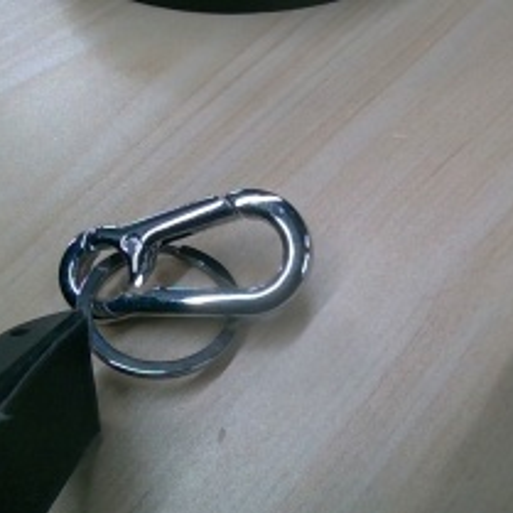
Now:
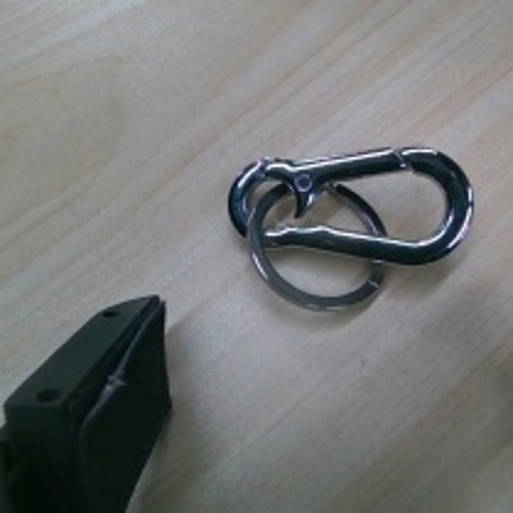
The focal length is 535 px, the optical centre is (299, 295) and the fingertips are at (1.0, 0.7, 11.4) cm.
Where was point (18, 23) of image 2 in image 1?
out of view
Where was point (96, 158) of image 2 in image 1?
out of view
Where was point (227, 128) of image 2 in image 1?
[69, 207]
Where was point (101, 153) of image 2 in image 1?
out of view
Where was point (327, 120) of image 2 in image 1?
[174, 185]
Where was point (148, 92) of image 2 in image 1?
out of view
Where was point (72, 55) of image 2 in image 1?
out of view
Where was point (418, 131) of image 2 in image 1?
[269, 181]
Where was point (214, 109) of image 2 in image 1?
[56, 190]
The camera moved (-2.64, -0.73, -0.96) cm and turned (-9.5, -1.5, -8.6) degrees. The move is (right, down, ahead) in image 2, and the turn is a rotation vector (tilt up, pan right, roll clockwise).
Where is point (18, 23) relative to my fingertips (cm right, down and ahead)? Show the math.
Same point in image 1: out of view, so can't triangulate
Depth by eye ~ 12.9 cm
Right of the camera = (x - centre x) * depth / focal length = (18 - 299) * 12.9 / 535 = -6.8 cm
Down from the camera = (y - centre y) * depth / focal length = (23 - 295) * 12.9 / 535 = -6.6 cm
From the fingertips = (right, down, depth) - fingertips = (-6.8, -6.6, 12.9) - (1.0, 0.7, 11.4) = (-7.8, -7.3, 1.5) cm
If I closed now, would that point be between the fingertips? no
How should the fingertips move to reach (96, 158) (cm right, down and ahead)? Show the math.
Same point in image 1: out of view, so can't triangulate
Depth by eye ~ 11.9 cm
Right of the camera = (x - centre x) * depth / focal length = (96 - 299) * 11.9 / 535 = -4.5 cm
Down from the camera = (y - centre y) * depth / focal length = (158 - 295) * 11.9 / 535 = -3.0 cm
From the fingertips = (right, down, depth) - fingertips = (-4.5, -3.0, 11.9) - (1.0, 0.7, 11.4) = (-5.5, -3.7, 0.5) cm
If I closed now, would that point be between the fingertips? no
